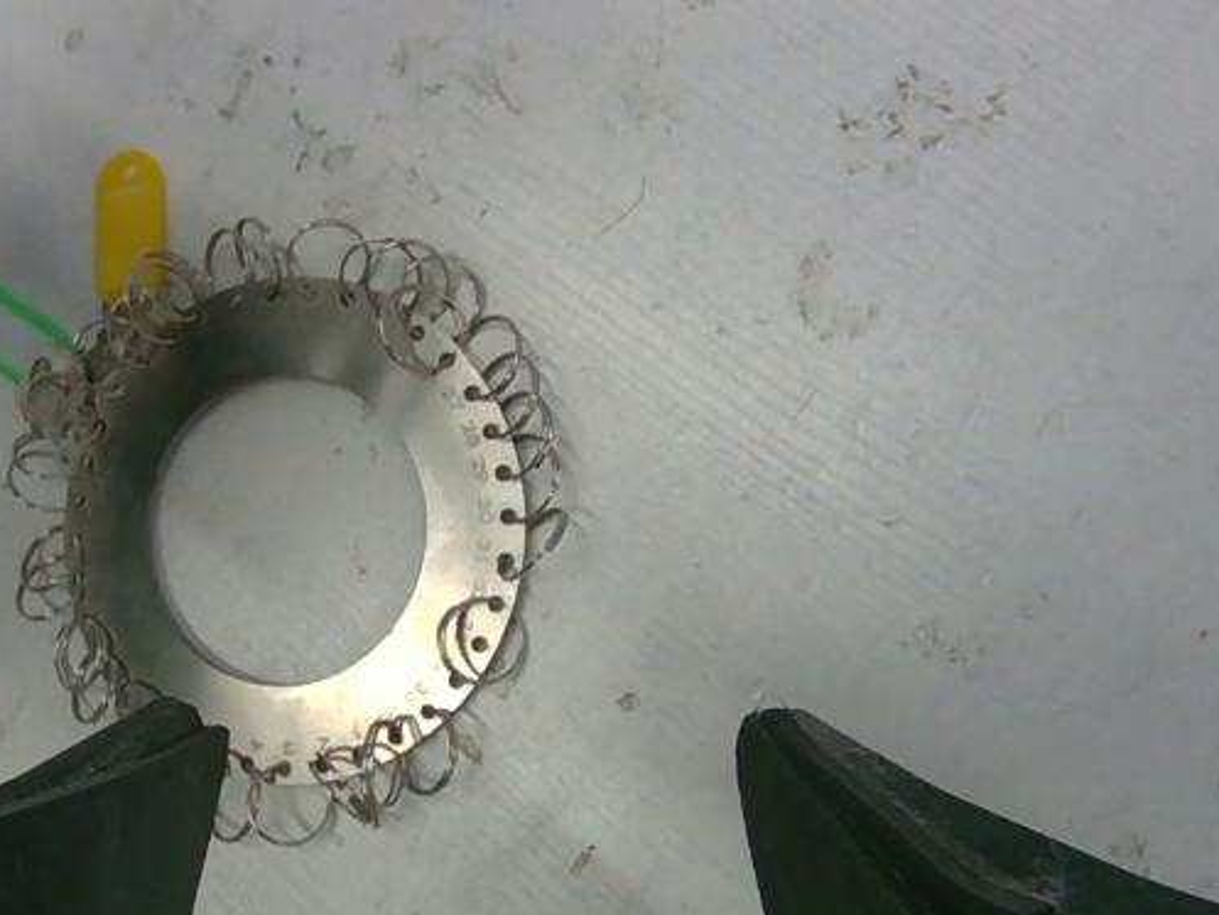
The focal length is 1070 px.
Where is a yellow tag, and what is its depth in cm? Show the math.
Pixel: (131, 214)
Opposite edges: (131, 150), (131, 271)
Span in pixels = 271 - 150 = 121 px
True span ≈ 3.7 cm
Distance = focal length · true span / span in pixels = 1070 · 3.7 / 121 = 32.7 cm
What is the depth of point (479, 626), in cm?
28.2
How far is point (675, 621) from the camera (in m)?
0.269
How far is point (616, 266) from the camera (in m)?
0.275
